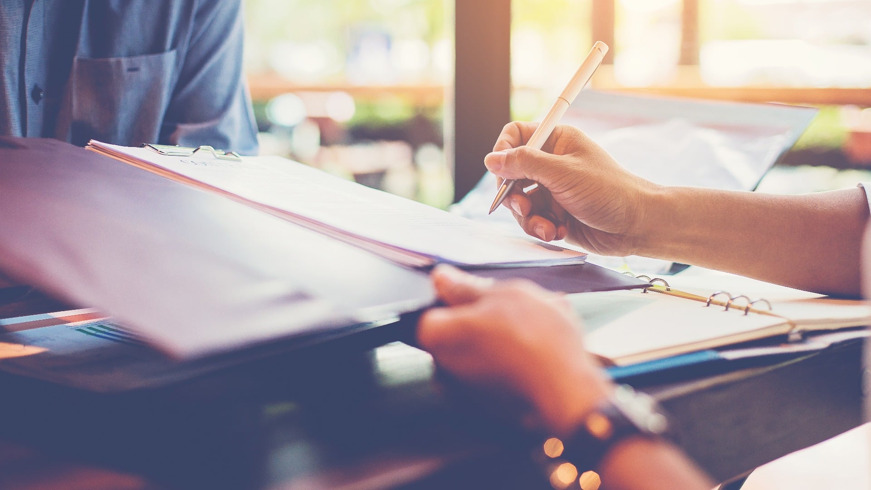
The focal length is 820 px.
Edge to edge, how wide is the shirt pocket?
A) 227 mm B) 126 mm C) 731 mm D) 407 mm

B

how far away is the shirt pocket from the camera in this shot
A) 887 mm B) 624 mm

A

